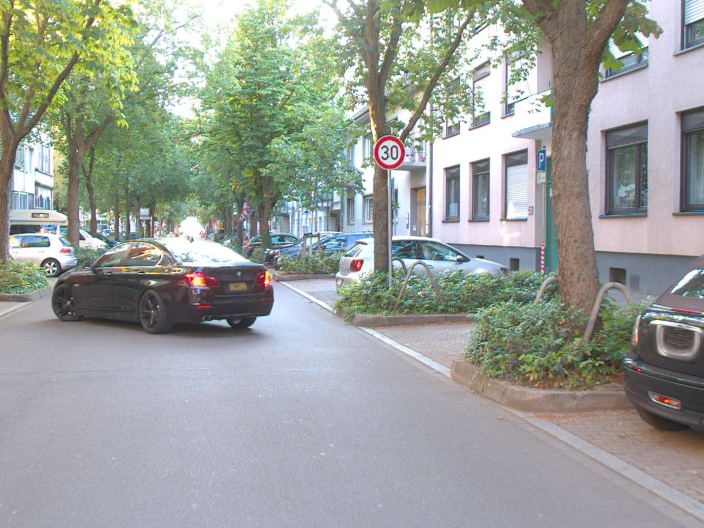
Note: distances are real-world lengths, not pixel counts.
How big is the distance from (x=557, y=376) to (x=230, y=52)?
90.4 feet

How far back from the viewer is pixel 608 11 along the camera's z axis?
777 centimetres

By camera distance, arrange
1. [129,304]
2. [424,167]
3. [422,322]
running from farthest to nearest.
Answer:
[424,167], [422,322], [129,304]

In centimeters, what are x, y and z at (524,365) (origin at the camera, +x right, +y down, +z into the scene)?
(166, 94, 864)

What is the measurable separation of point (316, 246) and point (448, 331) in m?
18.6

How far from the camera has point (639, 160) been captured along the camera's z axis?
19.4 meters

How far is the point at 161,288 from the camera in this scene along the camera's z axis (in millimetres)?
13235

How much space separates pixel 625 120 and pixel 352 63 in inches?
260

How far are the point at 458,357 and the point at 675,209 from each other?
959cm

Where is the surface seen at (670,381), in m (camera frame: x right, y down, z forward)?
(2.29, 0.80, 6.46)

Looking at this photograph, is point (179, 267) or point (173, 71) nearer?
point (179, 267)

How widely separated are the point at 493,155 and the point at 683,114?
35.3 ft

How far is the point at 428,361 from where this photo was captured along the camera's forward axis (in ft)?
36.2

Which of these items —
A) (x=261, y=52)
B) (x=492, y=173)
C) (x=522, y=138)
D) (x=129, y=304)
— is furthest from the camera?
(x=261, y=52)

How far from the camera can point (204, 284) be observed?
12.9 meters

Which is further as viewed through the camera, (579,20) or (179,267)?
(179,267)

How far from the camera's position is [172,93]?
128 ft

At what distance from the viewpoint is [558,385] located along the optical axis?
8.17 metres

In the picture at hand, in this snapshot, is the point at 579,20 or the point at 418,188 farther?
the point at 418,188

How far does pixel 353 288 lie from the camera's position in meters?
16.2

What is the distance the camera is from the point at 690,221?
56.6ft

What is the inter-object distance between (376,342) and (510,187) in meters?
15.3

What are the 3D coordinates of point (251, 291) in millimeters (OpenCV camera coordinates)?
(-1530, 393, 13270)
